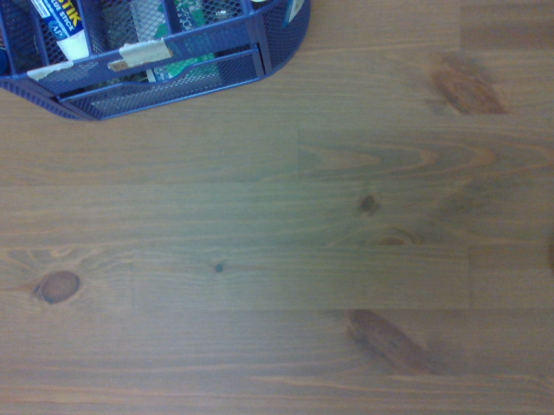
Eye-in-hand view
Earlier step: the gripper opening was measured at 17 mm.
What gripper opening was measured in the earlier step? 17 mm
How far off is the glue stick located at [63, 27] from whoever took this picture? roughly 31.4 cm
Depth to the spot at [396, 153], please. roughly 37.5 cm
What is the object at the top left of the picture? A mesh desk organizer
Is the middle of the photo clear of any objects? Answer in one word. Yes
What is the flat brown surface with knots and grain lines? A wooden tabletop
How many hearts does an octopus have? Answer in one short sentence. An octopus has three hearts.
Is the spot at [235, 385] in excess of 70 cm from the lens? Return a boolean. false
